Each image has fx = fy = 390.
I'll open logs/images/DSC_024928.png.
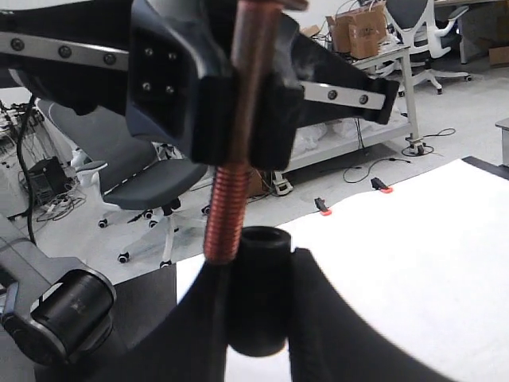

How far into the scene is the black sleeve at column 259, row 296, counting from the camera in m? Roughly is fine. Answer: 0.1 m.
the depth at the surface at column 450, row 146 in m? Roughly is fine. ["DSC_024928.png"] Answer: 2.4 m.
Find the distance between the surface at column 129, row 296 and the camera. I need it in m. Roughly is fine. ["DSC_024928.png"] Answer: 0.7 m.
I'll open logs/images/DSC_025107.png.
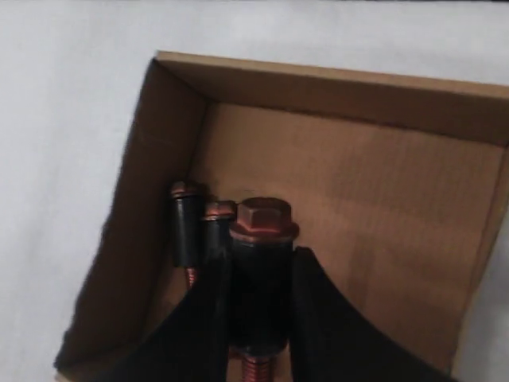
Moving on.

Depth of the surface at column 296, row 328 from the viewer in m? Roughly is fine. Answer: 0.1 m.
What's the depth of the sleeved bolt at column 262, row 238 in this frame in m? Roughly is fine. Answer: 0.1 m.
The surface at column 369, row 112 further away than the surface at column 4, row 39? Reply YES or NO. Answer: NO.
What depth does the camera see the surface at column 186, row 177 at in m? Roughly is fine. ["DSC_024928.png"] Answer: 2.0 m.
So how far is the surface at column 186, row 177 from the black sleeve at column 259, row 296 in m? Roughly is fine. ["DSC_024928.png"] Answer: 2.0 m.
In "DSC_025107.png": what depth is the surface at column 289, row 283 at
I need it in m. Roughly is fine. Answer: 0.1 m.
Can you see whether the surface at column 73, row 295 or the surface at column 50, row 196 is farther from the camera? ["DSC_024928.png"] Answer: The surface at column 50, row 196.
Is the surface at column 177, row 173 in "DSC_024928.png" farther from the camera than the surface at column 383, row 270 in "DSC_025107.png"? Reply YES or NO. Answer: YES.
